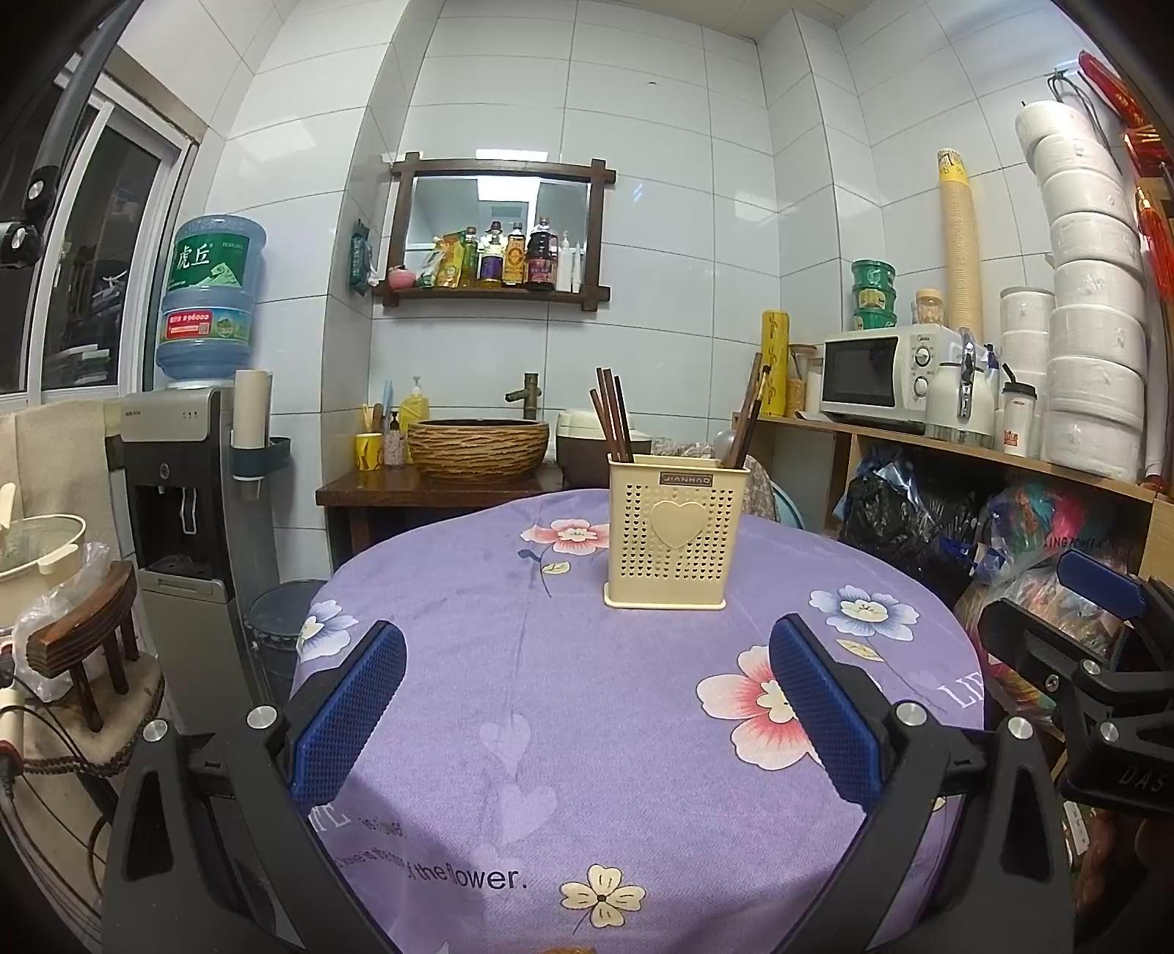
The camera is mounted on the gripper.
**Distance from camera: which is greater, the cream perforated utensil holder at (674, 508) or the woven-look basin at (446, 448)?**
The woven-look basin

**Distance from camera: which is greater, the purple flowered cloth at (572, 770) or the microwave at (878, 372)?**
The microwave

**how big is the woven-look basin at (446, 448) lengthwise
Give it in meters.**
0.343 metres

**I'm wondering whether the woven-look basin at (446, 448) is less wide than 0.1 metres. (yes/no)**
No

